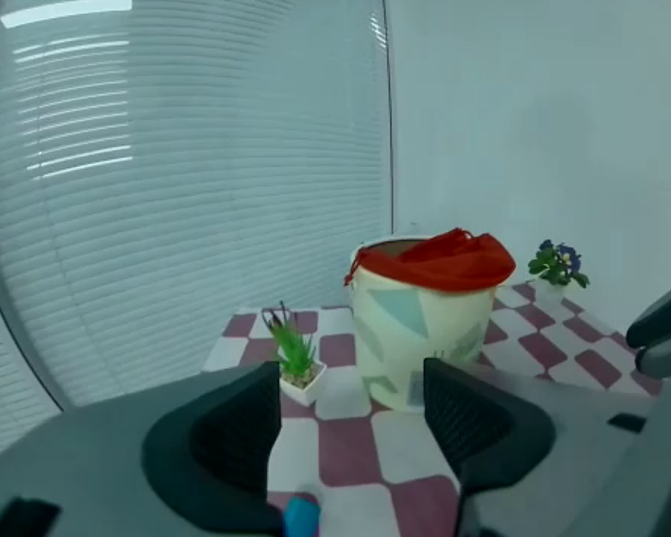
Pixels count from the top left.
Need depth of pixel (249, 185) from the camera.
approx. 495 millimetres

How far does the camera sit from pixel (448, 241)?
approx. 299 millimetres

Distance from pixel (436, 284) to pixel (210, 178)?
approx. 482 millimetres

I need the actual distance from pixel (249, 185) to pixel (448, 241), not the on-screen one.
approx. 436 millimetres

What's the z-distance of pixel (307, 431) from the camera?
approx. 250 millimetres

